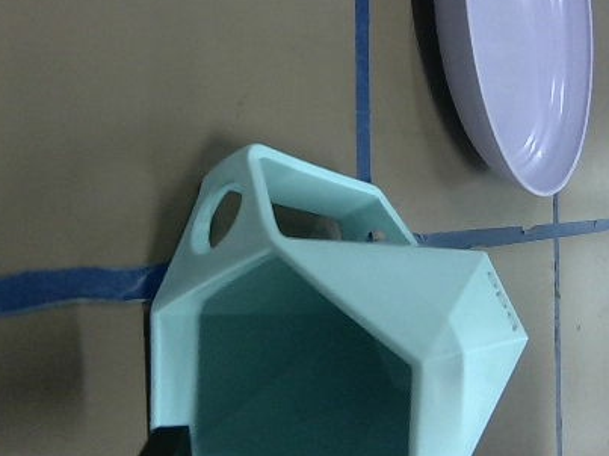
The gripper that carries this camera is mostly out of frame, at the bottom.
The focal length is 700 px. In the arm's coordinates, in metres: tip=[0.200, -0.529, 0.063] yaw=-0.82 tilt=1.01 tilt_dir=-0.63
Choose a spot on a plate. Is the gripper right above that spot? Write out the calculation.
Plate: pixel (513, 2)
Where the gripper would land: (401, 436)
Gap right in the image ≈ 0.244 m
Gap up in the image ≈ 0.173 m
Image right, in the arm's axes = (cos(yaw), sin(yaw)) = (cos(-0.82), sin(-0.82)) = (0.682, -0.731)
Image up, in the arm's axes = (-sin(yaw), cos(yaw)) = (0.731, 0.682)
Move = gap right · image right + gap up · image up = 0.244 · (0.682, -0.731) + 0.173 · (0.731, 0.682) = (0.293, -0.060) m
Goal = tip + move = (0.200, -0.529) + (0.293, -0.060) = (0.493, -0.589) m
Length of the move = √(0.293² + (-0.060)²) = 0.299 m
Lined up (within 0.02 m)? 0.299 ≥ 0.02, so no
